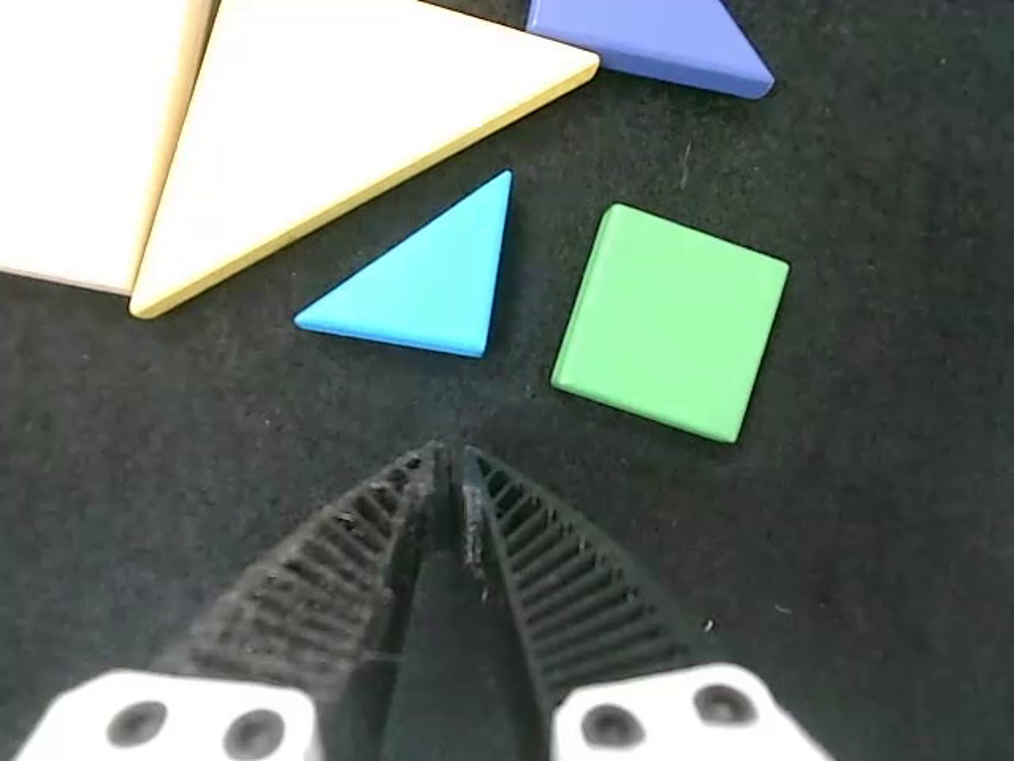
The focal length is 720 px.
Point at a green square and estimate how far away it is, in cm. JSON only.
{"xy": [669, 319], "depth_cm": 13.0}
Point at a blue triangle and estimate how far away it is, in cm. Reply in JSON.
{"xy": [428, 287], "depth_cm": 12.8}
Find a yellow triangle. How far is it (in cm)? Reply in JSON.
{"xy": [341, 110], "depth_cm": 13.2}
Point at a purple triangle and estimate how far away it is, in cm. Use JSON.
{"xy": [650, 37], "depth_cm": 13.6}
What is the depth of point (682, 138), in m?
0.141
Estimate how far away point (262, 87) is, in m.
0.131
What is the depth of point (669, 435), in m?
0.137
